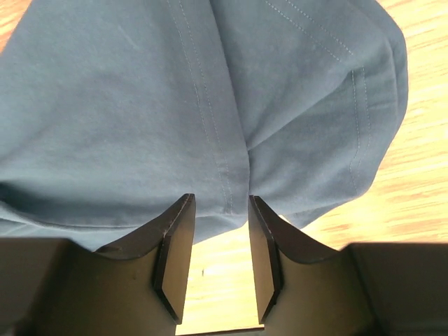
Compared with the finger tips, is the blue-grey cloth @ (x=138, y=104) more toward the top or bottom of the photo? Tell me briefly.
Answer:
The blue-grey cloth @ (x=138, y=104) is nearer the top of the photo than the finger tips.
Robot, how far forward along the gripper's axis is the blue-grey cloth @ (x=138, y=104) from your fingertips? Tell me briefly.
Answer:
Around 2.5 inches forward.
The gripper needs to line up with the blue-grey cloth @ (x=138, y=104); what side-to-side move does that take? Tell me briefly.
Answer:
About 2.1 inches left.
